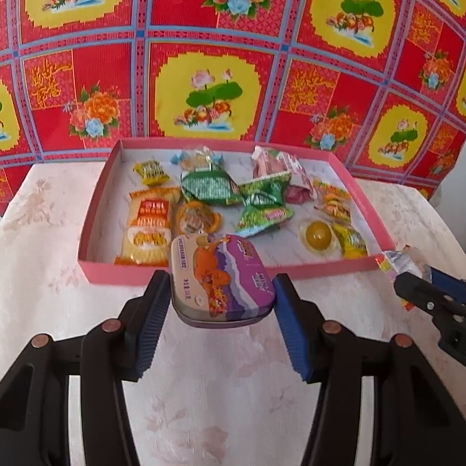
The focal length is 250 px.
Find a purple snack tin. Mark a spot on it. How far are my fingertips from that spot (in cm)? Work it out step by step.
Where the fingertips would meet: at (218, 277), depth ≈ 13.1 cm
Purple snack tin: at (221, 281), depth ≈ 11.3 cm
Forward = object depth - fingertip depth = 11.3 - 13.1 = -1.8 cm
Right of the fingertips ≈ 0.1 cm
Down from the fingertips ≈ -0.3 cm
Distance = sqrt(forward^2 + right^2 + down^2) = sqrt((-1.8)^2 + 0.1^2 + (-0.3)^2) = 1.8 cm
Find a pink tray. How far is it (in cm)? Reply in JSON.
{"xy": [101, 240], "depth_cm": 20.5}
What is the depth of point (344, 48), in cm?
21.4
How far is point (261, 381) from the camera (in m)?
0.143
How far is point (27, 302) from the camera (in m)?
0.149
